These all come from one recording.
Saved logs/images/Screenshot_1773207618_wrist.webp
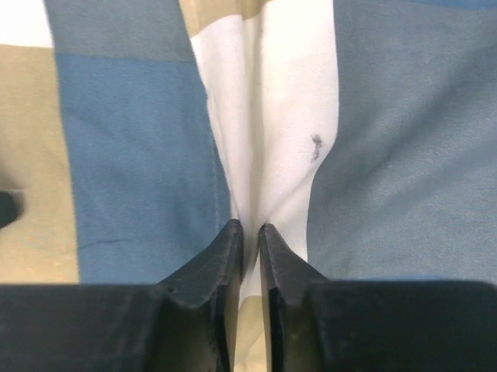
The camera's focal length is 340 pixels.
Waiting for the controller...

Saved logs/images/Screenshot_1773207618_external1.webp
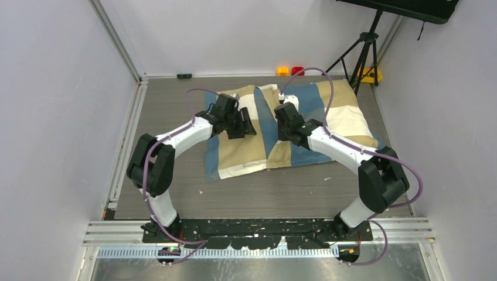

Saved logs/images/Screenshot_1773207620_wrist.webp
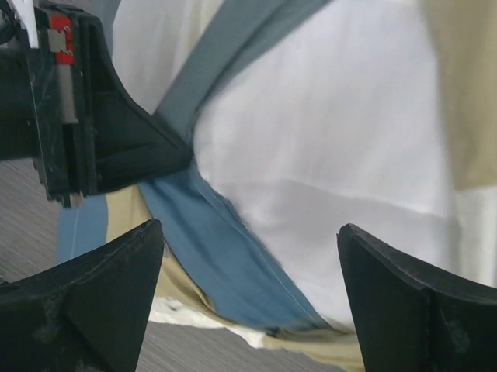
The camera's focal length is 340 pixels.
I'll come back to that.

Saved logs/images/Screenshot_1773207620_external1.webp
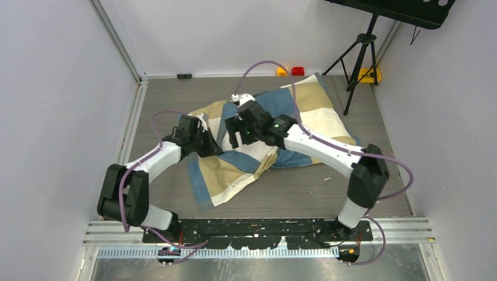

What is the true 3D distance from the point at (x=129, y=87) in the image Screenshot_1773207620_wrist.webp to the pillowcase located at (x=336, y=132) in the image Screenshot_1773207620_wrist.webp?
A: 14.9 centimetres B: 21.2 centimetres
B
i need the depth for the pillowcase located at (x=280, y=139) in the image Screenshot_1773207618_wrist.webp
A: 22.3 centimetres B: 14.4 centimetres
B
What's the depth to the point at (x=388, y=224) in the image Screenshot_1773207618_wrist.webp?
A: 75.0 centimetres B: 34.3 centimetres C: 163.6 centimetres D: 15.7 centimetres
D
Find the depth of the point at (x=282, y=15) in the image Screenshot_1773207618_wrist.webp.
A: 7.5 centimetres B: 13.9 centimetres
B
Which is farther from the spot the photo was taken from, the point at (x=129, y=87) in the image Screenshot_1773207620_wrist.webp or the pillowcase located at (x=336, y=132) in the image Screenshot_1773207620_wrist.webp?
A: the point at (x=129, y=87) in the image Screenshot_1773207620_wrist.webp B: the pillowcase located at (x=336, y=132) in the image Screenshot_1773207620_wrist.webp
A
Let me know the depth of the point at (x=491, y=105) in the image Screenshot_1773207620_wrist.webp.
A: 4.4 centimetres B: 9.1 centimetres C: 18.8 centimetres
C
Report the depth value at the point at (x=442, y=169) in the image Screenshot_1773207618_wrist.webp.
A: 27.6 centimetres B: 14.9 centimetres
B
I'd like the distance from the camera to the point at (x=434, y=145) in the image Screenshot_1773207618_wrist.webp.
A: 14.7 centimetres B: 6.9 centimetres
A
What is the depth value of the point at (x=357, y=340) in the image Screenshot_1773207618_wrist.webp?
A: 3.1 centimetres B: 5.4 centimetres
A
